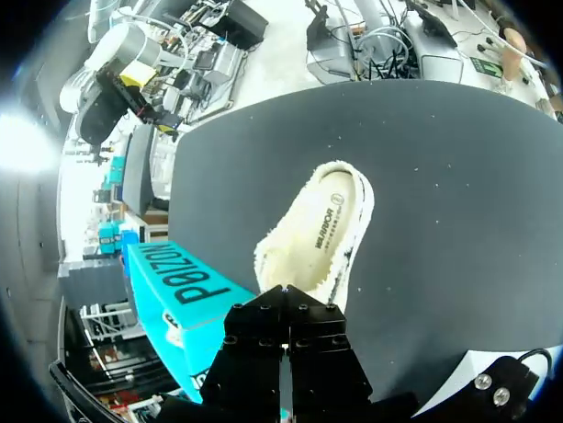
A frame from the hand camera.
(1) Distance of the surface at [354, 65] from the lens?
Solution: roughly 72.8 cm
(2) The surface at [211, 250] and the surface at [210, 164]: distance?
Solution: roughly 19.7 cm
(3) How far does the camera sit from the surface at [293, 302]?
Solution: roughly 8.9 cm
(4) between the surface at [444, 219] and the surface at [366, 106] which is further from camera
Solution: the surface at [366, 106]
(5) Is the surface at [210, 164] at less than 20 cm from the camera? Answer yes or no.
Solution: no
